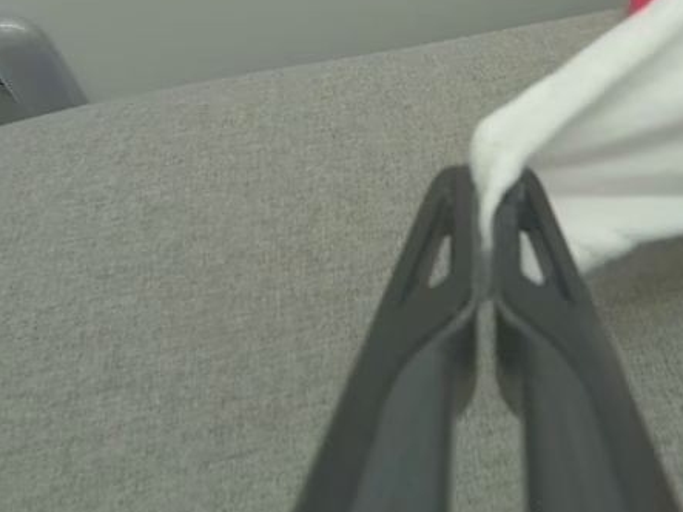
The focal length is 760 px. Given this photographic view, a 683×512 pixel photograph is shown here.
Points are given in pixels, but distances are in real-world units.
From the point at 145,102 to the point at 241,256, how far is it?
0.108m

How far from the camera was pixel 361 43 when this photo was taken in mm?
544

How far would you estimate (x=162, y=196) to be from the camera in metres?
0.260

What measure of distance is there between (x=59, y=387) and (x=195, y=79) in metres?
0.388

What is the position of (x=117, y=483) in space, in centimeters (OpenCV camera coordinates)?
(-5.4, 5.5, 20.4)

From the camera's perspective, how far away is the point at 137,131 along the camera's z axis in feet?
0.939

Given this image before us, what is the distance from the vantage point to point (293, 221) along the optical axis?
23.9 cm

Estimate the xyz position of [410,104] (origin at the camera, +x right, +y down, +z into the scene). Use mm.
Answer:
(24, -54, 264)

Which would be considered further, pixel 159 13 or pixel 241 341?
pixel 159 13

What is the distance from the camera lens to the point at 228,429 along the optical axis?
0.204 metres

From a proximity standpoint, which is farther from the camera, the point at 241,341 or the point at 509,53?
the point at 509,53

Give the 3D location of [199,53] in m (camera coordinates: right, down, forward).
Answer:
(-0.103, -0.148, 0.552)

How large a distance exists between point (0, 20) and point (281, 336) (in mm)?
422

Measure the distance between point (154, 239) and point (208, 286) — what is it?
2.9cm

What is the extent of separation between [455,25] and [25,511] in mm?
426

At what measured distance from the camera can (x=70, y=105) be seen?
1.926 ft

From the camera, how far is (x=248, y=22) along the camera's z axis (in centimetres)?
52.8

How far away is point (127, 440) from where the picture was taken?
21.0cm

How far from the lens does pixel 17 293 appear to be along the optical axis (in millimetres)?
248

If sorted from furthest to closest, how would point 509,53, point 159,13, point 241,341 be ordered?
1. point 159,13
2. point 509,53
3. point 241,341

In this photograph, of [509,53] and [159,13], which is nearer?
[509,53]

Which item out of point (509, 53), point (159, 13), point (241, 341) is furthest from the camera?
point (159, 13)

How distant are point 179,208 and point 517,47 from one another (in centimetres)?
13.7
